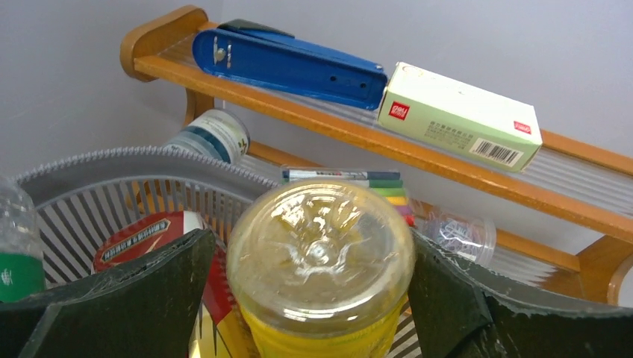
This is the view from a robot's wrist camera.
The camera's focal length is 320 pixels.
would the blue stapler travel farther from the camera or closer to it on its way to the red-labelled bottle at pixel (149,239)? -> closer
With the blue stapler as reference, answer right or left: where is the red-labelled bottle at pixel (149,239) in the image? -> left
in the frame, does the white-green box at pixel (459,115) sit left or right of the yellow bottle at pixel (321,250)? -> right
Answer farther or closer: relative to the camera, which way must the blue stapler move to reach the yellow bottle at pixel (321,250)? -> closer
